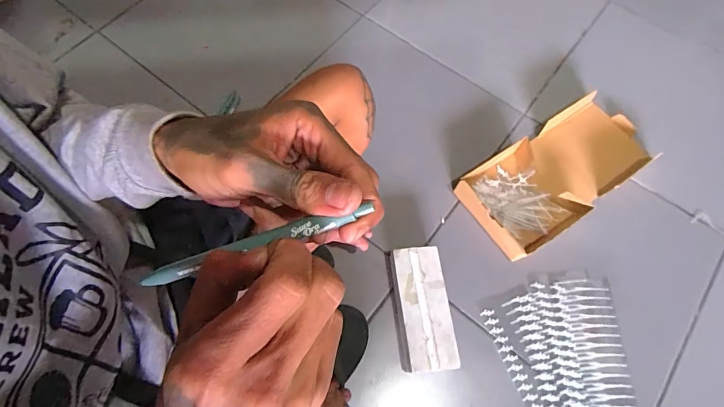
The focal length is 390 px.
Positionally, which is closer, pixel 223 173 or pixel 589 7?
pixel 223 173

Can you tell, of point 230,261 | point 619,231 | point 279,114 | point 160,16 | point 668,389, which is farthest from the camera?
point 160,16

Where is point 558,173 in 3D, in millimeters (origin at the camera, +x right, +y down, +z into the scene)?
(354, -55, 731)

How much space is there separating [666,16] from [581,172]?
41.6cm

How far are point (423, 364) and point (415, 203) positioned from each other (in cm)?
25.3

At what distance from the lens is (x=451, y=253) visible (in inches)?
26.49

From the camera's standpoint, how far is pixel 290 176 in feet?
0.65

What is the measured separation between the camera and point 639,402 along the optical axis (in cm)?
60.3

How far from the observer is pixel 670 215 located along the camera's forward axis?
71.3 cm

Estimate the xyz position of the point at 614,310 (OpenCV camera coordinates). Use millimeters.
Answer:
(402, 170, 655)

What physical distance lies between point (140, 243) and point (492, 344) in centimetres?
52.7

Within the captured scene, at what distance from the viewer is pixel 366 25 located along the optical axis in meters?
0.84

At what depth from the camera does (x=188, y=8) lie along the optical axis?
838 millimetres

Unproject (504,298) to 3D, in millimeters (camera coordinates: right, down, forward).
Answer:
(227, 152, 648)

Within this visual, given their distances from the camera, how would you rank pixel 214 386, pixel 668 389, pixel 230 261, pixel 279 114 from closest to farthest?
pixel 214 386 < pixel 230 261 < pixel 279 114 < pixel 668 389

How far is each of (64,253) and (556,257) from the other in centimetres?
67.5

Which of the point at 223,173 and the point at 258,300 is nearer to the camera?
the point at 258,300

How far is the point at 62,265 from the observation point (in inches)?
12.04

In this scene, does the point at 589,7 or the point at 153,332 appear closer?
the point at 153,332

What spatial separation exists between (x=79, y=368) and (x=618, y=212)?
793 millimetres

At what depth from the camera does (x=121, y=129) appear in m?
0.25

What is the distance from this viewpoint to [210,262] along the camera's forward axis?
19.7 centimetres

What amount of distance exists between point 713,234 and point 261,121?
825 mm
